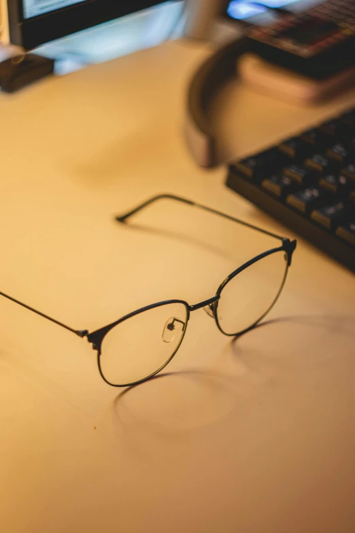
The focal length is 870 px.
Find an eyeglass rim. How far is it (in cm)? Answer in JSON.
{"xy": [189, 308], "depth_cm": 47.2}
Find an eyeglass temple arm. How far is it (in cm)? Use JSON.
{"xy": [194, 204], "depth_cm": 55.2}
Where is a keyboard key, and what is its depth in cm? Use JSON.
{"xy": [260, 164], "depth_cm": 55.6}
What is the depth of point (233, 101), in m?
0.67
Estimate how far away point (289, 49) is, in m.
0.65
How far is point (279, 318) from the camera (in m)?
0.49
